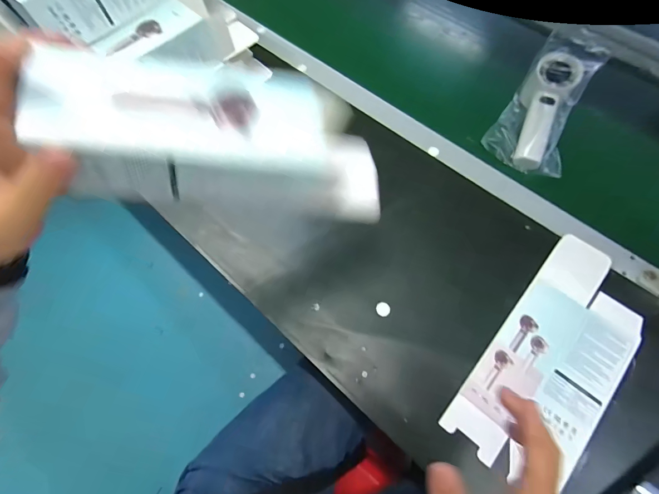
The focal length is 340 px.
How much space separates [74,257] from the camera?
1.951 ft

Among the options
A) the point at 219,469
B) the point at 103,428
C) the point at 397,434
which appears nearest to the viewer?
the point at 397,434

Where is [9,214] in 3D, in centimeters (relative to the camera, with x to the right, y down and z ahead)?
(-17.8, -1.8, 18.7)

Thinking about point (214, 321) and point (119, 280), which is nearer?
point (119, 280)

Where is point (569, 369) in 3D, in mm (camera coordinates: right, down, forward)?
(247, 126, 346)

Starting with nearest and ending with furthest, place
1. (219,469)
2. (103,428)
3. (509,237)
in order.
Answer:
(509,237), (219,469), (103,428)

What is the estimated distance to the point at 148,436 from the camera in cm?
66.8

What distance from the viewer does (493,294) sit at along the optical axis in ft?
1.23

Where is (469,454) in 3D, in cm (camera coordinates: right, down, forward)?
(13.4, 19.9, 32.3)

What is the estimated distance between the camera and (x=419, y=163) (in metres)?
0.46

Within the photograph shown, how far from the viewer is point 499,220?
1.306 ft

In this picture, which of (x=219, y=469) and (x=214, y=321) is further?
(x=214, y=321)

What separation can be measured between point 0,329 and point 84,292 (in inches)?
17.05

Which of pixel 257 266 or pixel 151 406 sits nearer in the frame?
pixel 257 266

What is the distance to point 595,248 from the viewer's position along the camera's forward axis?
1.293ft

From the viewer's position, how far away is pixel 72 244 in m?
0.59

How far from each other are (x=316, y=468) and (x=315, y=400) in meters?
0.08

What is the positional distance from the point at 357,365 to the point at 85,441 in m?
0.57

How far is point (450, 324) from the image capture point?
0.39 metres

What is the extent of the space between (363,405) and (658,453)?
0.27m

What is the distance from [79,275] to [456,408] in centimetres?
64.5

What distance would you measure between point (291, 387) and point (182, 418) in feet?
1.27

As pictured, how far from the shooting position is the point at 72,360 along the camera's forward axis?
600 mm
